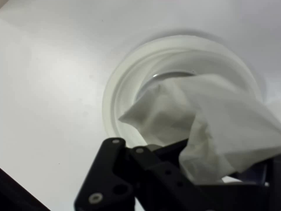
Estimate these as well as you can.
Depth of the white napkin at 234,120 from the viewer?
0.122m
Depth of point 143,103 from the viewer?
0.155m
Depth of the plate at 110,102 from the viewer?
0.222m
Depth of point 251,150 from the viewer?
0.106m
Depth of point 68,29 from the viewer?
0.203m
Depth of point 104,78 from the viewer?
0.216m
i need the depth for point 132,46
0.200m
